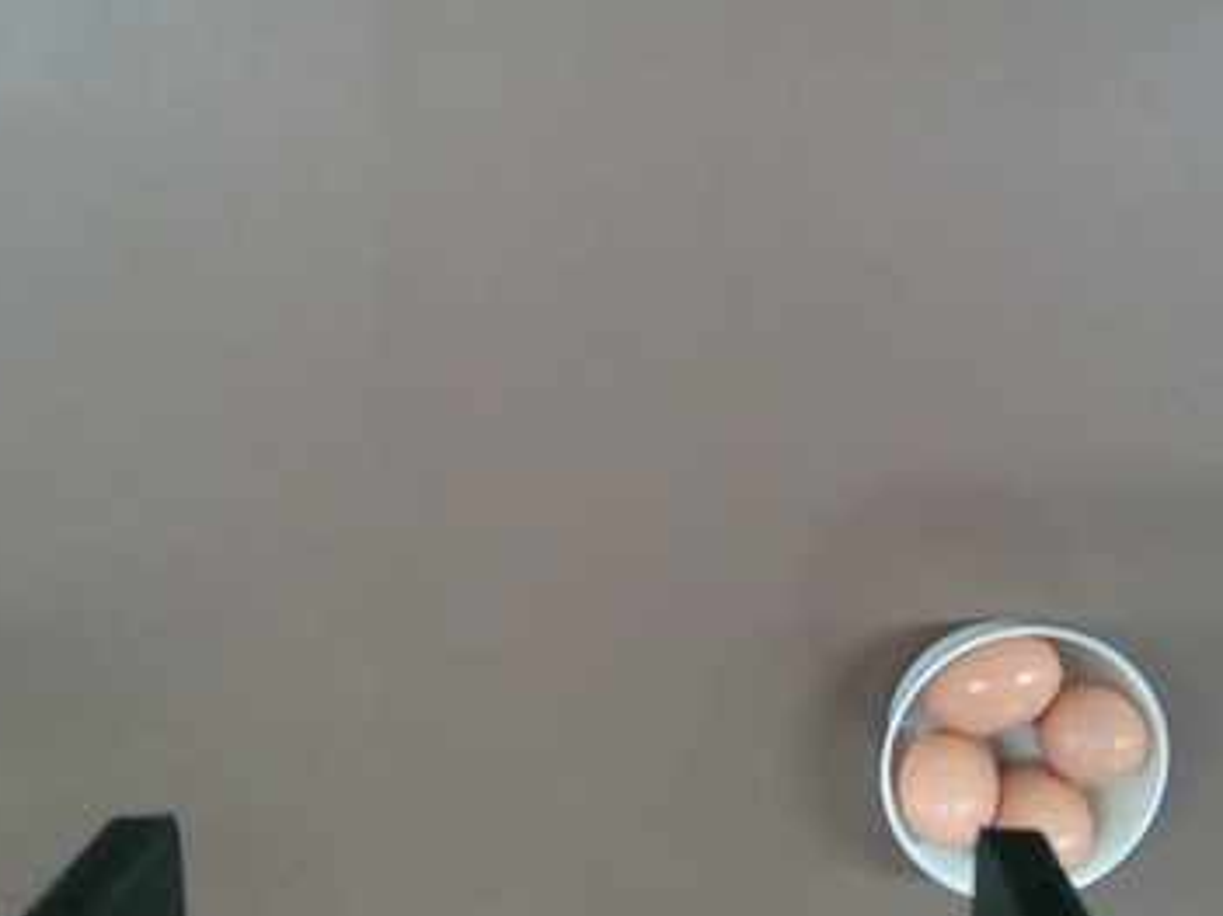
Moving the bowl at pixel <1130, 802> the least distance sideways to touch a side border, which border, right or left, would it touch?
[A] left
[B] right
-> [B] right
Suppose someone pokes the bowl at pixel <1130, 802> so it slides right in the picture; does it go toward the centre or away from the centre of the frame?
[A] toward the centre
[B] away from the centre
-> [B] away from the centre
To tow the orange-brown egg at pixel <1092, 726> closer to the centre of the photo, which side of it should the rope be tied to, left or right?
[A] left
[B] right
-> [A] left
